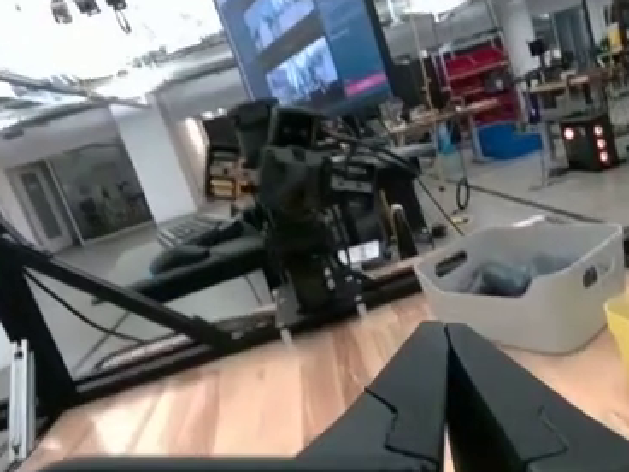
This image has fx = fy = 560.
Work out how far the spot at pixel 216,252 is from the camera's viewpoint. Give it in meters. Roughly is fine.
1.21
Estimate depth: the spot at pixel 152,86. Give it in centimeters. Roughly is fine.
539
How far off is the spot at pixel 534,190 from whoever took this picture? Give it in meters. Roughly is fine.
4.89
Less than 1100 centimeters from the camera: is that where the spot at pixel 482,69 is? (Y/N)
Y
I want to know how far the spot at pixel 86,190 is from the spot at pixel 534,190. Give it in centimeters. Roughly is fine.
413
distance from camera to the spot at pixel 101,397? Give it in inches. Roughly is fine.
31
